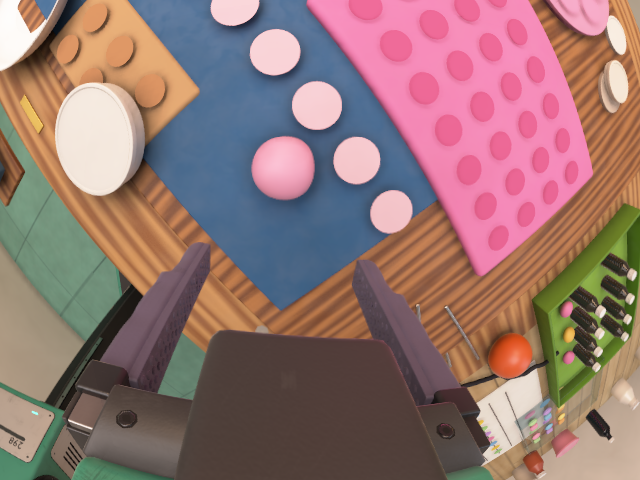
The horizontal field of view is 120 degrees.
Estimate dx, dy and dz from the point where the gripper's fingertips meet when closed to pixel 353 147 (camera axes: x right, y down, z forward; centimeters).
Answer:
(6.2, -12.9, 19.7)

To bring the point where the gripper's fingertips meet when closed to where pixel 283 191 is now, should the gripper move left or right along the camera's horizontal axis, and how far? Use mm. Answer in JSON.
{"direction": "left", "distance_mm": 22}

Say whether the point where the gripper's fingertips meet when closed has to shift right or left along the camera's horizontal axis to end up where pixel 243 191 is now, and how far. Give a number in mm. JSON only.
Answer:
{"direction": "left", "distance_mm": 79}

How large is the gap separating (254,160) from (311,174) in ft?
0.232

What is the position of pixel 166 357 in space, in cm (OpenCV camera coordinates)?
(-5.3, 4.1, 9.1)

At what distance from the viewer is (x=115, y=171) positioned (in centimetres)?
32.3

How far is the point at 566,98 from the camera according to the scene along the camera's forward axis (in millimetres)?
359

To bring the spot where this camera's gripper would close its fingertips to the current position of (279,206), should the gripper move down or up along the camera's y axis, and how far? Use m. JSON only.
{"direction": "up", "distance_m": 0.058}

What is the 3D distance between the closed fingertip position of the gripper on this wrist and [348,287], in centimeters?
30.5

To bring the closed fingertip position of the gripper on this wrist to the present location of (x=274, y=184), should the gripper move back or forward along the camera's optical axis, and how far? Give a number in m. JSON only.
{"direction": "forward", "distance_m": 0.176}

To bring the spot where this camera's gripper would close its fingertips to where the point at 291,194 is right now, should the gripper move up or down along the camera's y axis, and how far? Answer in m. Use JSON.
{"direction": "up", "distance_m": 0.068}

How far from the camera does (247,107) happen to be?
34.6 cm

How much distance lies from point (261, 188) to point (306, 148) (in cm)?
7.2

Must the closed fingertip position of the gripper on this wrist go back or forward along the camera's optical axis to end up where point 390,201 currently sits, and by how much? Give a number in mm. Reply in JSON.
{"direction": "forward", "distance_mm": 228}

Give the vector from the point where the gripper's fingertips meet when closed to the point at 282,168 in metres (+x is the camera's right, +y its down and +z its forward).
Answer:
(-0.022, -0.095, 0.168)

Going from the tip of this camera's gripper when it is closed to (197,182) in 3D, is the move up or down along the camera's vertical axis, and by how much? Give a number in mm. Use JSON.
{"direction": "up", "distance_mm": 90}

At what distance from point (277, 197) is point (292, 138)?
0.240ft

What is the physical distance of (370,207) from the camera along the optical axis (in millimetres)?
411

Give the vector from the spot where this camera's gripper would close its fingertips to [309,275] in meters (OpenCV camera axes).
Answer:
(0.005, 0.037, 0.272)

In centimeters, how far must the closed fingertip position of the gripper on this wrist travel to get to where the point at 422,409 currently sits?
11.8
